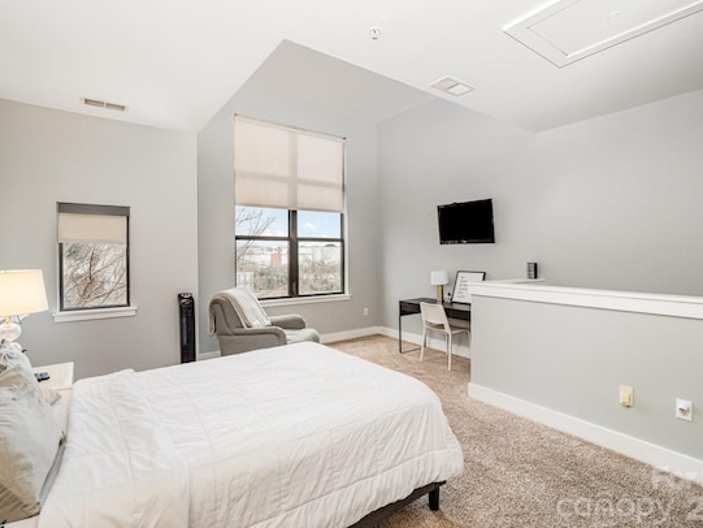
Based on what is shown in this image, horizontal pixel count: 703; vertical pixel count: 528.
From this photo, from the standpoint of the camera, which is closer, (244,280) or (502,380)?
(502,380)

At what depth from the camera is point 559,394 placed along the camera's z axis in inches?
108

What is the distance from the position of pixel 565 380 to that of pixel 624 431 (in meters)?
0.45

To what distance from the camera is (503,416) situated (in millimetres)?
2981

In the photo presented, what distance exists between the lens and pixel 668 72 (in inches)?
99.3

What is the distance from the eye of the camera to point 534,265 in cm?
387

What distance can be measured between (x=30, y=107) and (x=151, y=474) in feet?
12.3

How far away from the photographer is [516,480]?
6.98ft

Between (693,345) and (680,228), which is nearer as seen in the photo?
(693,345)

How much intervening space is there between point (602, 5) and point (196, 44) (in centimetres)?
235

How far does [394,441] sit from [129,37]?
2760 millimetres

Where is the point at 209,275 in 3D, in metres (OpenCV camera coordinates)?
(-1.71, 0.13, 4.69)

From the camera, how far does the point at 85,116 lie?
3.71m

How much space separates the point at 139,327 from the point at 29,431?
2.98 meters

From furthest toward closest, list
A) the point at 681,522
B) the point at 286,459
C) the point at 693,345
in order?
the point at 693,345, the point at 681,522, the point at 286,459

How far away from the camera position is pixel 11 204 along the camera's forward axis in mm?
3434

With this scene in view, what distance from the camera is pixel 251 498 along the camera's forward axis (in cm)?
133

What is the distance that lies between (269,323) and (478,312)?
2091 mm

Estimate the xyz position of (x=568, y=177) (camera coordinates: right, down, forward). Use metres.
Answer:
(2.17, -0.86, 3.65)

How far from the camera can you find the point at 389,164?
5.89 metres

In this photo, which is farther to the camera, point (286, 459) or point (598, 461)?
point (598, 461)

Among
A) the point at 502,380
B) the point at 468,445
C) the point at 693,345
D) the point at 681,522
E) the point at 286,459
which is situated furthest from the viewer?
the point at 502,380

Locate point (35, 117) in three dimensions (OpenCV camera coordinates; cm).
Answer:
(-280, -130, 351)
